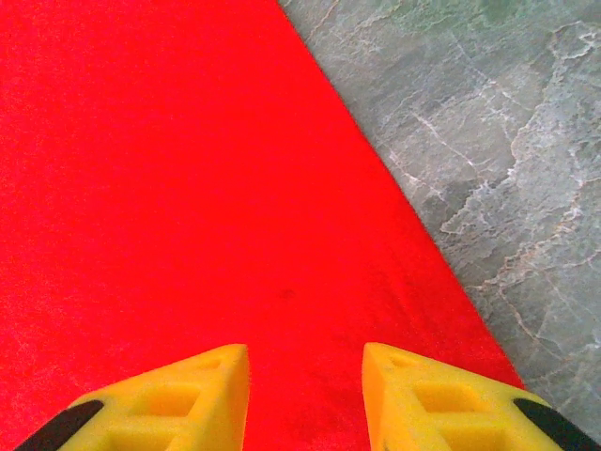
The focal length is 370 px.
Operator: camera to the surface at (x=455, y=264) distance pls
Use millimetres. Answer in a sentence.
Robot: From the lens, the surface at (x=455, y=264) is about 117 mm away.
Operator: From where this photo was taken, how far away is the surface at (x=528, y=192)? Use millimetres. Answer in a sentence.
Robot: From the viewpoint of this photo, the surface at (x=528, y=192) is 109 mm away.
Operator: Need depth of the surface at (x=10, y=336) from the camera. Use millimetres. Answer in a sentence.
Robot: The distance from the camera to the surface at (x=10, y=336) comes out to 206 mm.
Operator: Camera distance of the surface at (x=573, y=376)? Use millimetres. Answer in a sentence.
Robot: Looking through the camera, the surface at (x=573, y=376) is about 105 mm away.
